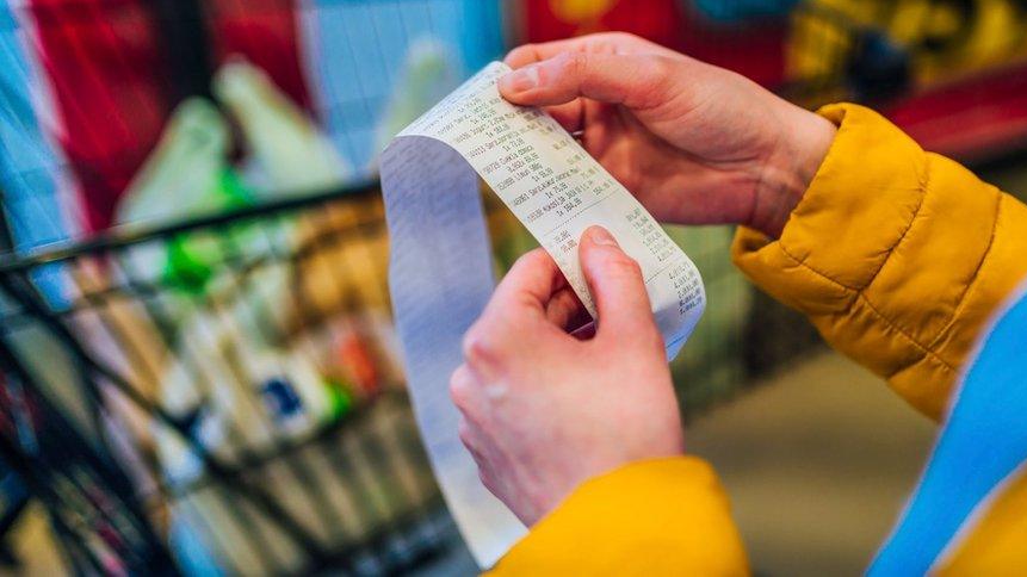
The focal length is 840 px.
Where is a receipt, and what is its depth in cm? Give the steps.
Location: (466, 273)
Edges: (474, 556), (506, 66)
Apparent size = √((506 − 474)² + (556 − 66)²) = 491 px
Physical size ≈ 22.5 cm
Distance from the camera = focal length × physical size / apparent size = 840 × 22.5 / 491 = 38.5 cm
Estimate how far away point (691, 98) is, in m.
0.41
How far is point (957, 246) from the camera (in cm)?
41.5
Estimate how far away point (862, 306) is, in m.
0.42
